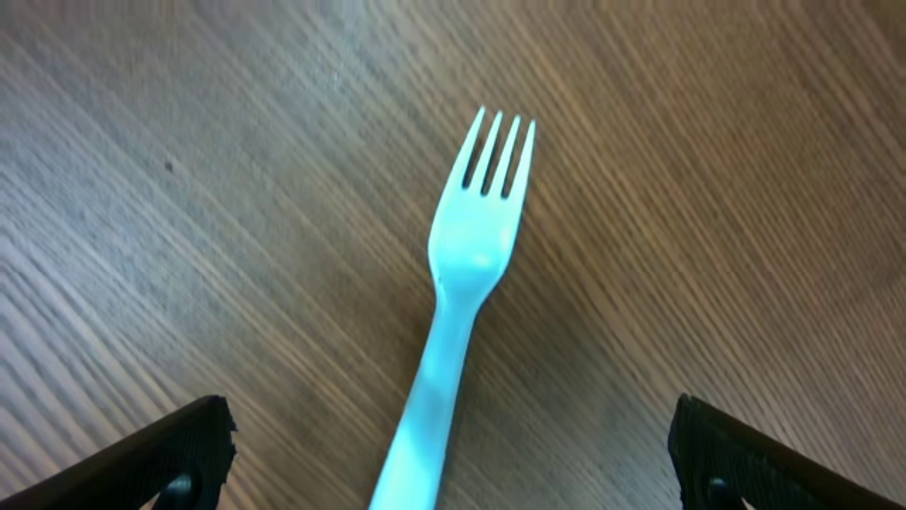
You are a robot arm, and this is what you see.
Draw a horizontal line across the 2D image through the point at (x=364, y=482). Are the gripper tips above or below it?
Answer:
above
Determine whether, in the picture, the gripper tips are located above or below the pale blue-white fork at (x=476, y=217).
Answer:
below
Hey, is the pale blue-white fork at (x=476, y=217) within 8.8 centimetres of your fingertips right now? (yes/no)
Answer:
yes
